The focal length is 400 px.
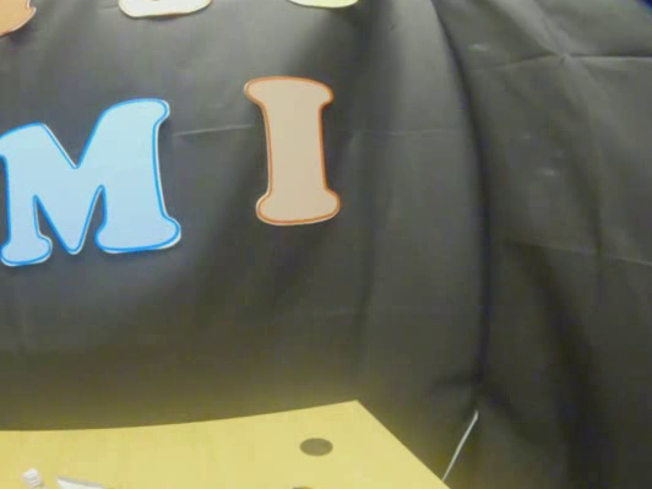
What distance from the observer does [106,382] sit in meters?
0.60

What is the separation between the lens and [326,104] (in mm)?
726

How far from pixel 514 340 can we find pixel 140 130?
813 millimetres

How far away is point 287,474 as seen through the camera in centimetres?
47.7

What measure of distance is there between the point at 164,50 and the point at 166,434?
828 millimetres

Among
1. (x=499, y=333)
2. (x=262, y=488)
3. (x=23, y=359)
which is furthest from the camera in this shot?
(x=499, y=333)

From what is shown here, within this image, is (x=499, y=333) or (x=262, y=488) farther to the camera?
(x=499, y=333)

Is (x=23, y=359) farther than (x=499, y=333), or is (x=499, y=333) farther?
(x=499, y=333)

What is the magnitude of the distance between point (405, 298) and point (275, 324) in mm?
261

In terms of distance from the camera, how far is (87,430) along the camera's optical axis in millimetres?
542

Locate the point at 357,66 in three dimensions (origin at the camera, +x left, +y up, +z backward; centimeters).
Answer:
(-9.2, 42.7, -75.9)

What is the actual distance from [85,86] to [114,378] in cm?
65.3

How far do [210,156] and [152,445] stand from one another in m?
0.58

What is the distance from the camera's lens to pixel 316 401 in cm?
73.2

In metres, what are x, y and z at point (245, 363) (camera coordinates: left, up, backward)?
(0.144, -0.248, -0.682)

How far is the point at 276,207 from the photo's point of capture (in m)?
0.69

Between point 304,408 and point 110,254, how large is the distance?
50.4cm

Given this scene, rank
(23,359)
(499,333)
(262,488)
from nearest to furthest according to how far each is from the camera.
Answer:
1. (262,488)
2. (23,359)
3. (499,333)

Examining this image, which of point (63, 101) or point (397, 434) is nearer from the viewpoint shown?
point (63, 101)

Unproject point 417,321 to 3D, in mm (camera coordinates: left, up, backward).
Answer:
(-186, -164, -759)

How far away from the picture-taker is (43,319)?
571mm

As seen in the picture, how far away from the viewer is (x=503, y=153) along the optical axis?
27.67 inches

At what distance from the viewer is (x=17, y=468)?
0.38m
